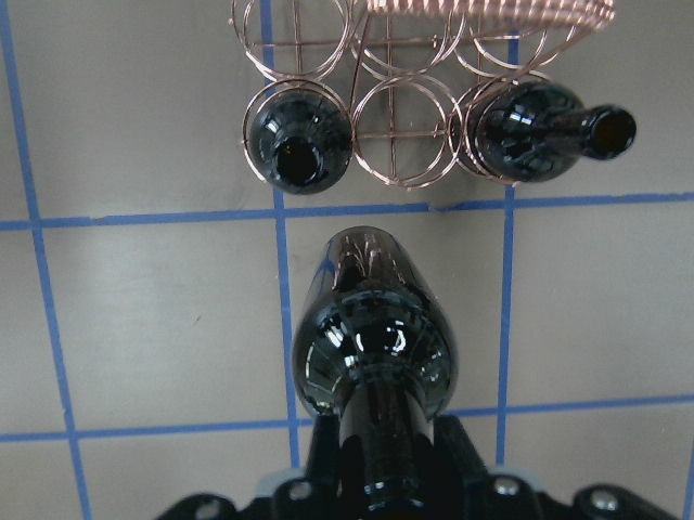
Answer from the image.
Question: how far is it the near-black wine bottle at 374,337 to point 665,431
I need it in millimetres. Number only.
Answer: 570

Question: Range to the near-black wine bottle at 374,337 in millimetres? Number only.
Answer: 192

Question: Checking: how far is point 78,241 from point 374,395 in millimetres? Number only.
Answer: 452

